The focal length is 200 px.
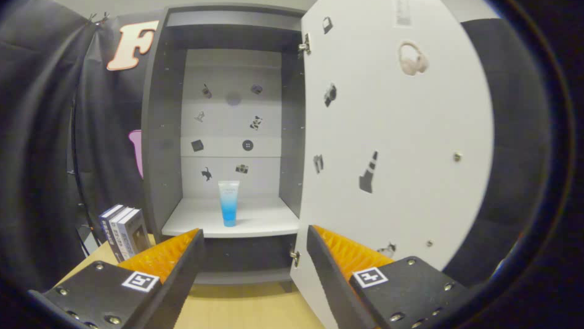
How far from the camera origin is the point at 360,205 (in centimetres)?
28.0

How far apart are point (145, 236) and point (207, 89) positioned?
0.688 meters

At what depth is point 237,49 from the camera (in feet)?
2.023

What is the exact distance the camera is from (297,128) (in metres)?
0.555

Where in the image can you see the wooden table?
[246,316]

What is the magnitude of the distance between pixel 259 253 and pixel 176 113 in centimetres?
58.0

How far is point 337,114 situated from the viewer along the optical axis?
32.6 centimetres

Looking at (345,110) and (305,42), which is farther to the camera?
(305,42)

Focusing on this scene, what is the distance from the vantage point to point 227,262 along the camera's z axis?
1.745 ft

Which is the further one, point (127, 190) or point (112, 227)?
point (127, 190)

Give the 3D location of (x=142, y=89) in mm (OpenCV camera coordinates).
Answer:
(-539, -313, 543)

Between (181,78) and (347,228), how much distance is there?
67.0 centimetres

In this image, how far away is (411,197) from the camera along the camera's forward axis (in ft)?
0.646

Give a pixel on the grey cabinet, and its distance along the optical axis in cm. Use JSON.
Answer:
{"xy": [161, 125], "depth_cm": 39.5}

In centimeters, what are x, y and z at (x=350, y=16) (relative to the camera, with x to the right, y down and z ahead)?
(11.4, -27.4, 23.9)

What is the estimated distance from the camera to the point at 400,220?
0.208 m

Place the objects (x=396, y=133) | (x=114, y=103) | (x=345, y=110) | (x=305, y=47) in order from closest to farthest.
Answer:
(x=396, y=133), (x=345, y=110), (x=305, y=47), (x=114, y=103)

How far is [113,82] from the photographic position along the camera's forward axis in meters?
0.485

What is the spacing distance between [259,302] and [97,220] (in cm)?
75.8
